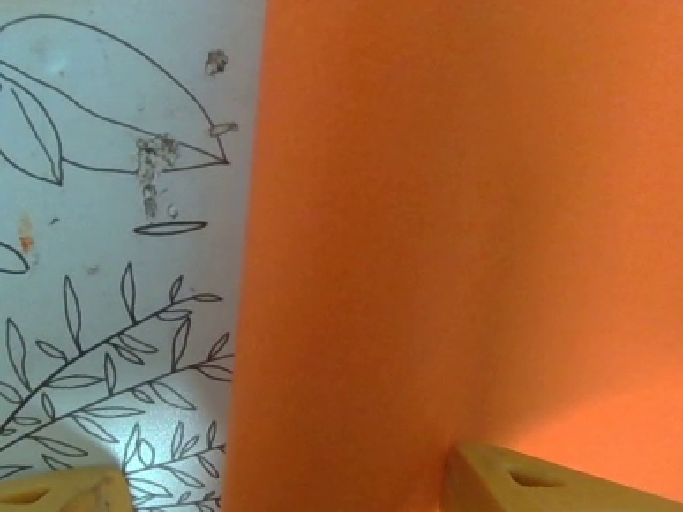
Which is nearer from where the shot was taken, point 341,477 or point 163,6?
point 163,6

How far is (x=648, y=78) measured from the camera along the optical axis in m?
0.086

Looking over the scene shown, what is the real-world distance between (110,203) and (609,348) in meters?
0.072

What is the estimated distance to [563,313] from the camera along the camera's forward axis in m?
0.098

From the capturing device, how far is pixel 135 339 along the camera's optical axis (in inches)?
3.15

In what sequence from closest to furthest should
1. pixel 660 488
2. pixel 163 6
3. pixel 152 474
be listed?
pixel 163 6 → pixel 152 474 → pixel 660 488

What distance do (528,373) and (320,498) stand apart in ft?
0.110

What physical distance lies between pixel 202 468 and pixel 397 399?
27 mm

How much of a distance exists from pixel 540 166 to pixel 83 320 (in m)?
0.057

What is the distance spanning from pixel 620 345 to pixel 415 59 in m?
0.055

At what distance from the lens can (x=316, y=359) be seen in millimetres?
87

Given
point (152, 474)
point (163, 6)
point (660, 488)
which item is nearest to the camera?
point (163, 6)

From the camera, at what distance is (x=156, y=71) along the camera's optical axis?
68mm

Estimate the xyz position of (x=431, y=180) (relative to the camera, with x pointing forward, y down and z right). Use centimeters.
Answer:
(8.2, -0.9, 1.0)

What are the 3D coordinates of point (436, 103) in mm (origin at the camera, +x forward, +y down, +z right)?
(78, -17, 10)

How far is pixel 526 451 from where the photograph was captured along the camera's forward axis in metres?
0.108

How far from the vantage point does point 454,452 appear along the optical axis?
93mm

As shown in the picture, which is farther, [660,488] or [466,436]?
[660,488]

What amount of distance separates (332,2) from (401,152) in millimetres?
18

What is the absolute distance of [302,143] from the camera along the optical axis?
0.075m

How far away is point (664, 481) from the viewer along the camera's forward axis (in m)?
0.122

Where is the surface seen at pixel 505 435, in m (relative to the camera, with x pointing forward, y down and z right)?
(0.105, 0.026, 0.023)

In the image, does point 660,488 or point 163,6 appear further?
point 660,488
